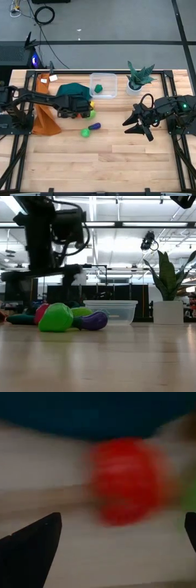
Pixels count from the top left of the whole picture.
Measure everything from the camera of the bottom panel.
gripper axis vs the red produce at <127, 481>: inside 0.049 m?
Yes
